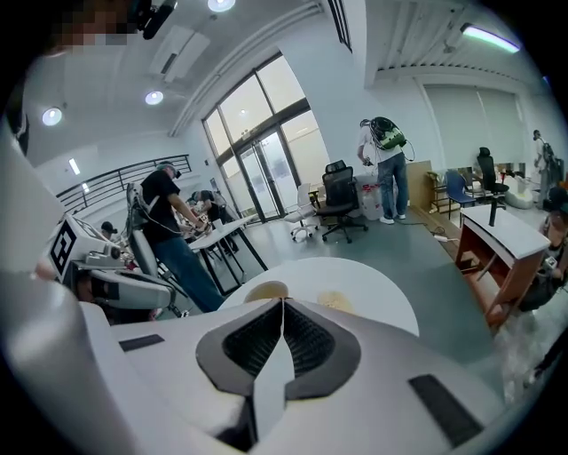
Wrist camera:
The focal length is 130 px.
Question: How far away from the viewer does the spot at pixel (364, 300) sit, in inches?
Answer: About 10.1 in.

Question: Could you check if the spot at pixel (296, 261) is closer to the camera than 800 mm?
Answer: Yes.

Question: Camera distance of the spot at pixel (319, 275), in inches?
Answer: About 15.3 in.

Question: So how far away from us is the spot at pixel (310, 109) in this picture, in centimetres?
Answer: About 239.4 cm.

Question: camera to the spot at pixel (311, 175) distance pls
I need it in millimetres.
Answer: About 3061 mm.

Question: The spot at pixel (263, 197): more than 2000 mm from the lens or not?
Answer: Yes.

